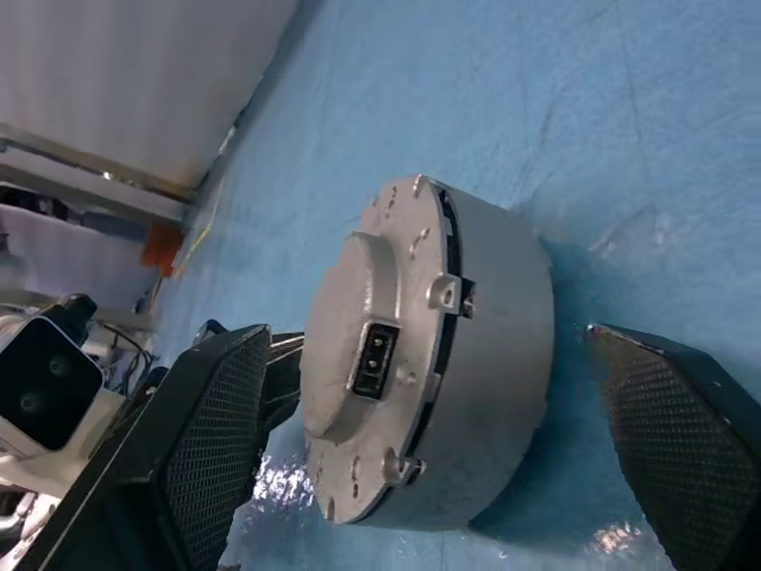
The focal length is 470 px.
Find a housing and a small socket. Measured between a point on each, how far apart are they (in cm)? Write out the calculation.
Housing: at (500, 358), depth ≈ 9.9 cm
Small socket: at (370, 355), depth ≈ 10.7 cm
Gap in the image plane ≈ 2.7 cm
Depth gap = 10.7 − 9.9 = 0.8 cm
Total distance = √(gap in the image plane² + depth gap²) = √(2.7² + 0.8²) = 2.8 cm
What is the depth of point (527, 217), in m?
0.151
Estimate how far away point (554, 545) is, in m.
0.109
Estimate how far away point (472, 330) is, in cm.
9.8
